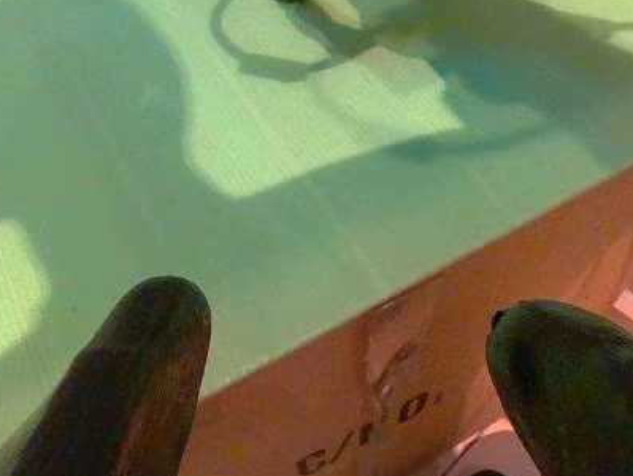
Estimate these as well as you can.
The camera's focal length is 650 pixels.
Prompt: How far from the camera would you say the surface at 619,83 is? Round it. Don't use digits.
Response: Thirty centimetres.

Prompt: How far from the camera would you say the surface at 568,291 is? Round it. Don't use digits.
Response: Forty-two centimetres.

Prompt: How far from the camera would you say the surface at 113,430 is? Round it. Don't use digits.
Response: Six centimetres.

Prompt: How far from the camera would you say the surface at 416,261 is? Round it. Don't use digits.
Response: Twenty-five centimetres.

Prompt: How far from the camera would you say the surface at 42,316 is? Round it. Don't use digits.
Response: Twenty-four centimetres.

